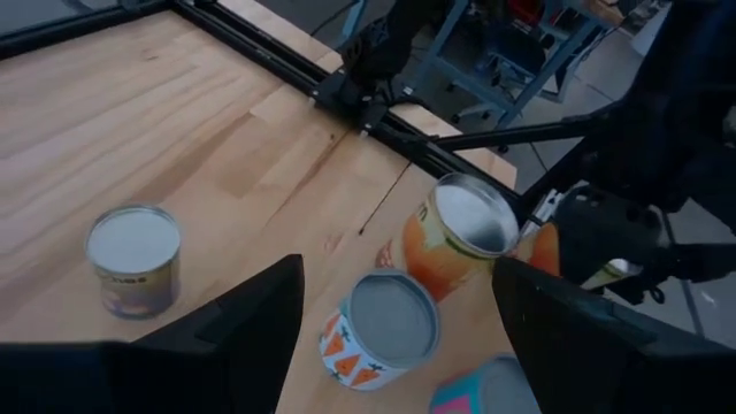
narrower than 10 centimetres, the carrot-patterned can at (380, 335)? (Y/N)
Y.
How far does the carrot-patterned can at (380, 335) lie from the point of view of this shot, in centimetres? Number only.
23.0
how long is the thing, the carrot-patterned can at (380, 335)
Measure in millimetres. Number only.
83
